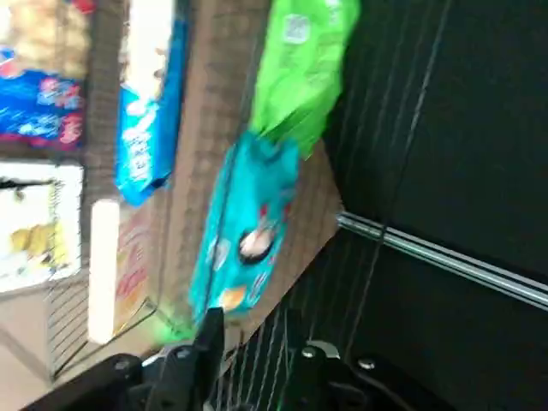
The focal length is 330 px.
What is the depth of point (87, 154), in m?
0.47
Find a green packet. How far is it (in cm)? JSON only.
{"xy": [297, 87], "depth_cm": 20.3}
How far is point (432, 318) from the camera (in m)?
0.78
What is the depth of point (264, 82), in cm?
21.3
